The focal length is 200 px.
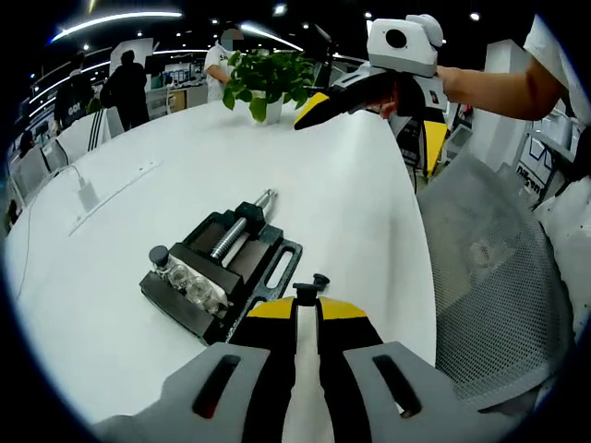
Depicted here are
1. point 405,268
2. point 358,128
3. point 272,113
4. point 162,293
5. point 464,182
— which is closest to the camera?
point 162,293

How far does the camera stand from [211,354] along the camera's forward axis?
0.050 m

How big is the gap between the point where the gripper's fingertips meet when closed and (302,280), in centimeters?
8.8

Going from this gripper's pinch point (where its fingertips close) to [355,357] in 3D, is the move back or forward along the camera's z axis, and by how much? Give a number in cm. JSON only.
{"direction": "back", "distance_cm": 6.3}

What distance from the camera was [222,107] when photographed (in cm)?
93.3

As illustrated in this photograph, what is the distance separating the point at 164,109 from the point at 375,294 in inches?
134.27

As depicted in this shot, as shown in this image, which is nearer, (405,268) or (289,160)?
(405,268)

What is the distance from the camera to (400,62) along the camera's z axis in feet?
0.456

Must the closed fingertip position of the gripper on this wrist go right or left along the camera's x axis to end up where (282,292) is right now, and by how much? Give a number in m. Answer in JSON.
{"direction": "left", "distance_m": 0.023}

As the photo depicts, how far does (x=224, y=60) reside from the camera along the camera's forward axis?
3.566 ft

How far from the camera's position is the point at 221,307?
139 millimetres

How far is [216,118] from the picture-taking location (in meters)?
0.713

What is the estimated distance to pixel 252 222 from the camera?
21.1 cm

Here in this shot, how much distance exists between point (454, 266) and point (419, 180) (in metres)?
2.395

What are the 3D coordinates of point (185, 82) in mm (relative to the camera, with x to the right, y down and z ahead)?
(-3540, -4030, 4092)

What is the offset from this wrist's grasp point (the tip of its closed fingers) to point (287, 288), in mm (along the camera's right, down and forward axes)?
(-18, 17, 77)

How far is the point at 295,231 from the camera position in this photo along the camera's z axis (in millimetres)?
261

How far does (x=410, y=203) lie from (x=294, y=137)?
1.269 feet

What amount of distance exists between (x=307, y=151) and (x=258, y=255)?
1.207 feet

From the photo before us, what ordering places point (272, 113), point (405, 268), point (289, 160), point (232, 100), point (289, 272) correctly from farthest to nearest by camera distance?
1. point (272, 113)
2. point (232, 100)
3. point (289, 160)
4. point (405, 268)
5. point (289, 272)

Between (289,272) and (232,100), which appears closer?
(289,272)

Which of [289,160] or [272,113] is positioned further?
[272,113]

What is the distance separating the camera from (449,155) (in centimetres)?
166.0

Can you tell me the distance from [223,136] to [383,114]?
47.4 centimetres

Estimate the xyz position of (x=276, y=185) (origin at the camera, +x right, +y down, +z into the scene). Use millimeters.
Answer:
(-45, -53, 342)

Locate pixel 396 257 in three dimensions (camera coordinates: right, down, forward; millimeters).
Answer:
(131, 59, 244)

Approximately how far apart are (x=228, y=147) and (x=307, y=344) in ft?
1.543
